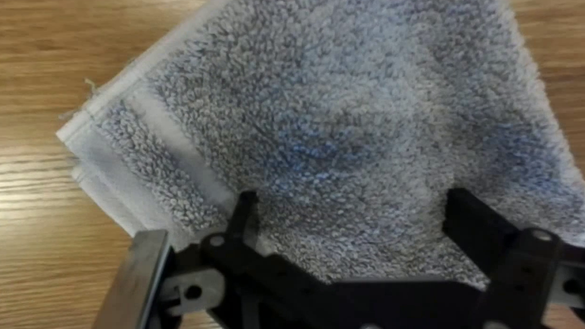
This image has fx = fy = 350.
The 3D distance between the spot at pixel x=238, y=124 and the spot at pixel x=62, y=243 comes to 11.7 cm.
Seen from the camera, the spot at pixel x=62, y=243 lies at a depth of 17.7 cm.
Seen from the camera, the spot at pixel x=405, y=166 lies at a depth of 14.7 cm.
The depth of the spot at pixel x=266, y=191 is 14.9 cm.
